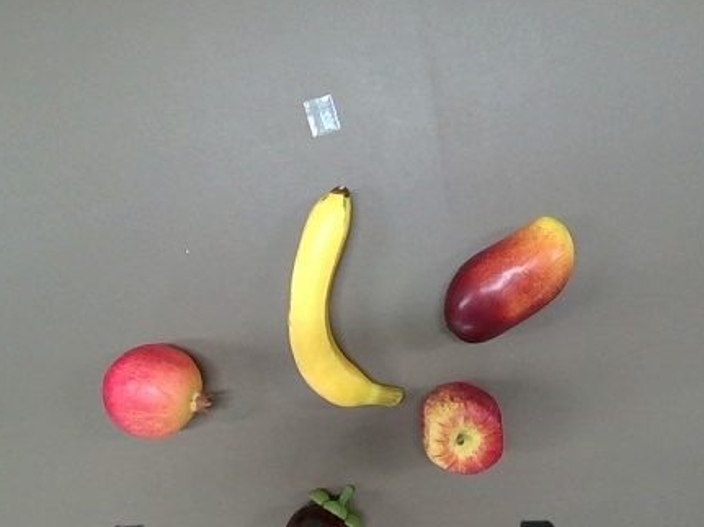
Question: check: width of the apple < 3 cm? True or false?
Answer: False

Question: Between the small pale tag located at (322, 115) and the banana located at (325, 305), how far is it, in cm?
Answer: 15.7 cm

